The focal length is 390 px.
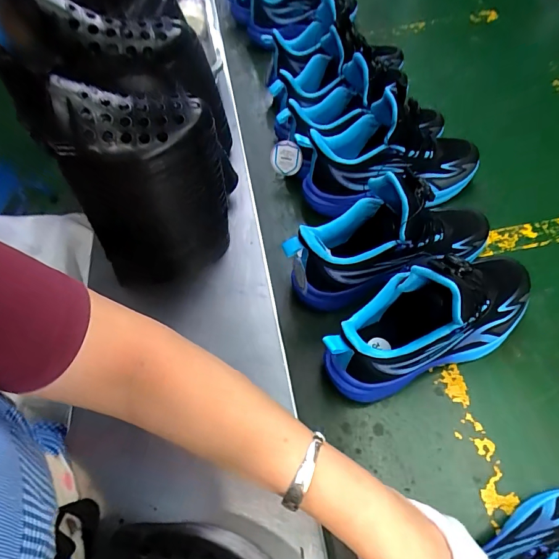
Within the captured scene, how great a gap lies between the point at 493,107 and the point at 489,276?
1.603 ft

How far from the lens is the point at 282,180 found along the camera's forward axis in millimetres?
616

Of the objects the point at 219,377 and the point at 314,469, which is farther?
the point at 219,377

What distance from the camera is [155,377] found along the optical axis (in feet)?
0.839

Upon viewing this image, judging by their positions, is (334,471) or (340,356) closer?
(334,471)

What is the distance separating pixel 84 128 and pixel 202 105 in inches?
4.44

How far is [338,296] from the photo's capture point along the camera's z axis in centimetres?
45.2

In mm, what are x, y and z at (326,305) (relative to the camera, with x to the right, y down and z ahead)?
(56, 31, 464)

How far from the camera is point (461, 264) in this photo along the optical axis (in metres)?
0.332

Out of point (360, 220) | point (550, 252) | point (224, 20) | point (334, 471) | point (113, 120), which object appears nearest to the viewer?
point (334, 471)

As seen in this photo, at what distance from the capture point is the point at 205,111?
399 millimetres

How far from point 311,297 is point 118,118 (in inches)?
10.70

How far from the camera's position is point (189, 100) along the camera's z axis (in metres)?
0.383

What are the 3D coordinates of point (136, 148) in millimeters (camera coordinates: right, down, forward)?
(-134, -123, 363)

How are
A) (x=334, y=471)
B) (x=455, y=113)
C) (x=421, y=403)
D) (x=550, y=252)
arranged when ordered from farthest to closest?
(x=455, y=113) > (x=550, y=252) > (x=421, y=403) > (x=334, y=471)

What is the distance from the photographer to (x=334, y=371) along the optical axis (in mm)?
395

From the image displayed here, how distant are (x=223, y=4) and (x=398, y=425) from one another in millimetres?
1135

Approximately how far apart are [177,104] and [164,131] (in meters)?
0.037

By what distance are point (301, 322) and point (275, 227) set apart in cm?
16.4

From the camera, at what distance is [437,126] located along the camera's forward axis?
0.591 metres

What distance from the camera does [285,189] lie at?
0.610 metres

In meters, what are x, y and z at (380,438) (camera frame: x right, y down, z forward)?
(0.103, 0.163, 0.396)

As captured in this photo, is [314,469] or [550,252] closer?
[314,469]
